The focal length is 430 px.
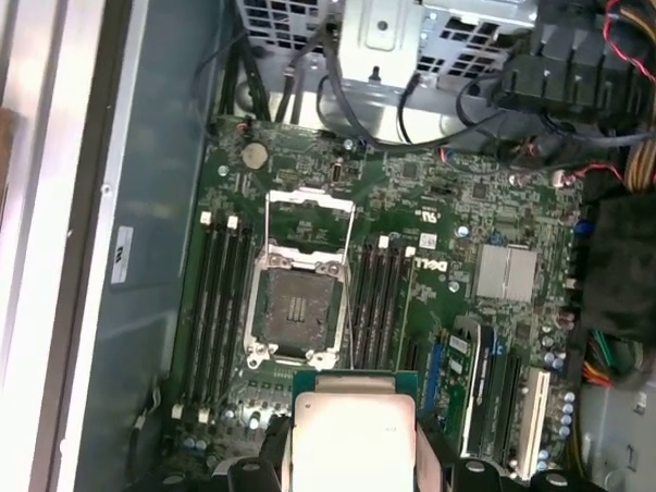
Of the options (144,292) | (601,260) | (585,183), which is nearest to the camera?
(144,292)

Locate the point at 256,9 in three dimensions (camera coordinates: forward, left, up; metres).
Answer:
(0.301, 0.050, 0.164)

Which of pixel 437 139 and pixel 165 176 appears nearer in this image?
pixel 165 176

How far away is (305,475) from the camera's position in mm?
148

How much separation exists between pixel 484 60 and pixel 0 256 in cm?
41.8

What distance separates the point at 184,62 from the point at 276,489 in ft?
0.844

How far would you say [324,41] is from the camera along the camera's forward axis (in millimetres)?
279

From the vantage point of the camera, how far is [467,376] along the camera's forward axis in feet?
0.896

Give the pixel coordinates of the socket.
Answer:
(299, 306)

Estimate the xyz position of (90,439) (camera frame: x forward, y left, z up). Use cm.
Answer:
(21.4, 12.0, -9.8)

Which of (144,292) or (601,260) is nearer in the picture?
(144,292)

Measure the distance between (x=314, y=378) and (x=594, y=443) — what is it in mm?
290

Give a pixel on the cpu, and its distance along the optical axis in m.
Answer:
(349, 439), 0.148 m

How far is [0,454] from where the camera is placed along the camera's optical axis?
1.152 feet

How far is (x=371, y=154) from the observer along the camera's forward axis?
34.6cm

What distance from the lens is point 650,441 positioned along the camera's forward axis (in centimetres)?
27.3

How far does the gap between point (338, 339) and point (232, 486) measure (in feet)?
0.803

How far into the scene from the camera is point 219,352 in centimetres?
33.6

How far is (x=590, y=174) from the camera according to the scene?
341mm
